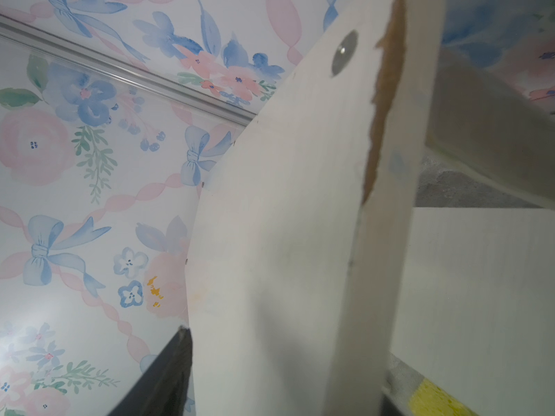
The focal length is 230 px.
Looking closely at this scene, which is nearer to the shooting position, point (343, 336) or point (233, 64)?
point (343, 336)

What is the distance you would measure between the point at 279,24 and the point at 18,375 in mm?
827

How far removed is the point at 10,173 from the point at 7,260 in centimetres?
17.1

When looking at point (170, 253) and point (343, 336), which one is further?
point (170, 253)

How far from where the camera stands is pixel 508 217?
269 mm

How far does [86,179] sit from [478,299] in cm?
70.1

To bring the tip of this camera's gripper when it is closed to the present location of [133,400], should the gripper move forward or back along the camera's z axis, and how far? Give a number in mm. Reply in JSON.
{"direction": "back", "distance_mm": 44}

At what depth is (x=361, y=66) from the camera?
2.63 inches

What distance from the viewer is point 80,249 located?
488mm

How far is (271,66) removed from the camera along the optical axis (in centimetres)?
40.4

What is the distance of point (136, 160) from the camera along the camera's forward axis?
1.742 feet

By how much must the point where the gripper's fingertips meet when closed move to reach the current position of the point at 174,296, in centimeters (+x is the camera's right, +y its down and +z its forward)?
(-25.6, 16.2, 48.3)

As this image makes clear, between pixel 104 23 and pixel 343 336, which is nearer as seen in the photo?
pixel 343 336

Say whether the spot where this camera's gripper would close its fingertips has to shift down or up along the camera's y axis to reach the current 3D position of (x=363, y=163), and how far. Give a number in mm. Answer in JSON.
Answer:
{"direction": "up", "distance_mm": 61}

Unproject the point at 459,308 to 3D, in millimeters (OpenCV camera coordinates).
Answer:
(205, 107, 288)

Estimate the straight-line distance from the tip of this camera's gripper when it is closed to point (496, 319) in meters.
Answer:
0.29

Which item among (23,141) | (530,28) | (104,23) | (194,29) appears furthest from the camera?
(23,141)

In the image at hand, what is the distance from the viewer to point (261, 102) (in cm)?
54.0

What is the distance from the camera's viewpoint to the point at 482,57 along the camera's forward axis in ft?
0.98

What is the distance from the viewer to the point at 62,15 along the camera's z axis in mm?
377

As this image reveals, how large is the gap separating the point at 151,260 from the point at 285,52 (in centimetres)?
51.1

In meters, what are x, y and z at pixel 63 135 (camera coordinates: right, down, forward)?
(-0.473, -0.151, 0.471)

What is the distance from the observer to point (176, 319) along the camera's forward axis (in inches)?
22.91

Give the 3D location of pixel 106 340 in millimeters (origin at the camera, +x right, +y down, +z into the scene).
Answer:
(-411, 297, 520)

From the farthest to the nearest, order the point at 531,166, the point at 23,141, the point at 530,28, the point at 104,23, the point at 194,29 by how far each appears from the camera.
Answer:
the point at 23,141, the point at 104,23, the point at 194,29, the point at 530,28, the point at 531,166

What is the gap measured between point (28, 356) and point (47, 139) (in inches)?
17.87

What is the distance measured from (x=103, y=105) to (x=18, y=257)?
1.172 ft
